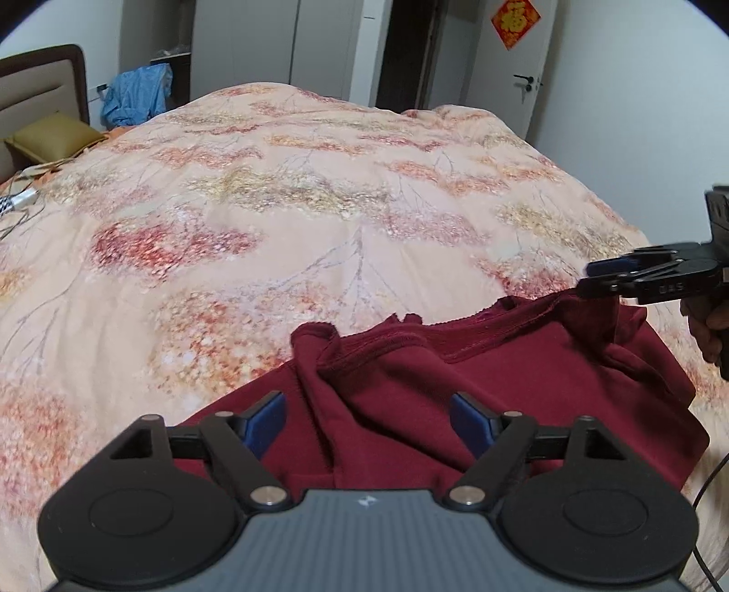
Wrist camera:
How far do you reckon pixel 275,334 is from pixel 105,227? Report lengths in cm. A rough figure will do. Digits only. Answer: 35
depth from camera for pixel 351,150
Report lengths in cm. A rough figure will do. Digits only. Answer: 74
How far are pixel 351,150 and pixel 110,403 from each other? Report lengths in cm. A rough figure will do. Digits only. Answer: 73
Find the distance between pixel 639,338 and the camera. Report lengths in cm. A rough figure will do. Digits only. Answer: 31
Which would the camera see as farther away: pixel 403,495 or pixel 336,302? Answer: pixel 336,302
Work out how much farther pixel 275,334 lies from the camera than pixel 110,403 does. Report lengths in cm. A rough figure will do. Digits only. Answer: 8
